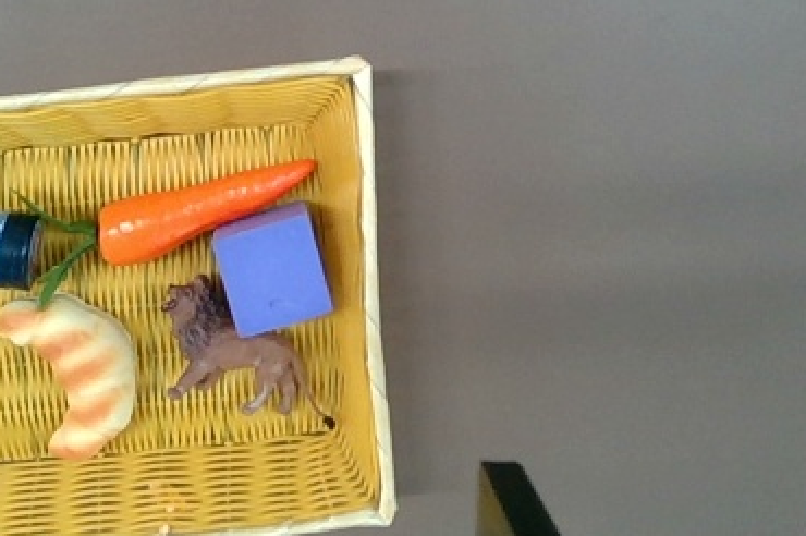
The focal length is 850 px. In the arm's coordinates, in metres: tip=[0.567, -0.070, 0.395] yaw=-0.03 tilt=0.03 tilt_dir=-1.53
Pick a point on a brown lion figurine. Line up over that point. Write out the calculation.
Brown lion figurine: pixel (231, 351)
Where the gripper would land: (270, 184)
Offset right in the picture ≈ -0.026 m
Offset up in the picture ≈ -0.105 m
Picture right, in the arm's axes = (cos(yaw), sin(yaw)) = (cos(-0.03), sin(-0.03)) = (1.000, -0.030)
Picture up, in the arm's axes = (-sin(yaw), cos(yaw)) = (0.030, 1.000)
Move = offset right × picture right + offset up × picture up = -0.026 × (1.000, -0.030) + (-0.105) × (0.030, 1.000) = (-0.029, -0.104) m
New position = tip + move = (0.567, -0.070) + (-0.029, -0.104) = (0.538, -0.174) m
Length of the move = √((-0.029)² + (-0.104)²) = 0.108 m
Lined up already (within 0.02 m)? 0.108 ≥ 0.02, so no
